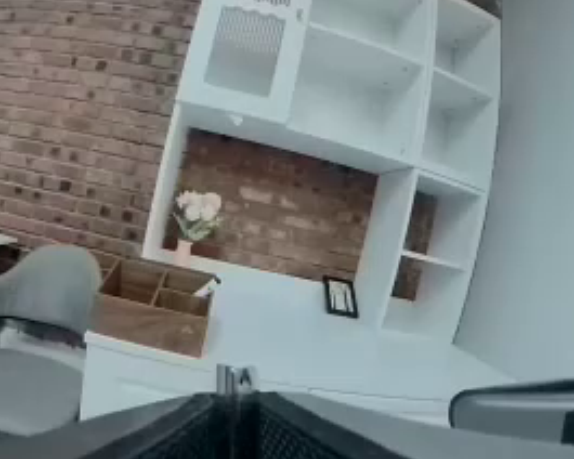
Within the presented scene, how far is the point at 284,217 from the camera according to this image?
1.20 m

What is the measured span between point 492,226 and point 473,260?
0.423 ft

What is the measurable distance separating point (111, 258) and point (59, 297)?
0.24 metres

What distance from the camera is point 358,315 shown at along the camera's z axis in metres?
1.09

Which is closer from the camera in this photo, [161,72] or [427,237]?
[161,72]

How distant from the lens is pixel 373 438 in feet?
0.24

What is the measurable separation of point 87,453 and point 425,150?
1.34 metres

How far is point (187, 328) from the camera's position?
49.5cm

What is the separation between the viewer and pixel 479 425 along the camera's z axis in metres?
0.16

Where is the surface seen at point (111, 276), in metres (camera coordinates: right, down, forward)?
(-0.309, 0.084, 0.523)

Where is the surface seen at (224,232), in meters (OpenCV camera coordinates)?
(-0.224, 0.011, 1.155)

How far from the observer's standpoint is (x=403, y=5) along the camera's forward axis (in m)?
1.07

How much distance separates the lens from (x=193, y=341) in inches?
19.64

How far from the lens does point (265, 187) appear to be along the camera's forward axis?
1.18 m

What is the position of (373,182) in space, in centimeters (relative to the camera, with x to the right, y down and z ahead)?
(33.6, -17.9, 126.7)

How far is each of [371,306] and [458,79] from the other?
0.79 meters

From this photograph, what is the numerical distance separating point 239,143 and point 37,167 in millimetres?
769

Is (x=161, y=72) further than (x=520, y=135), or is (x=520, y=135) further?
(x=161, y=72)

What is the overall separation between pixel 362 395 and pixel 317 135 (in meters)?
0.65

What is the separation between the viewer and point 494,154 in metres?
1.05

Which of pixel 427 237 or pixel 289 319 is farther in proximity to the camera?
pixel 427 237
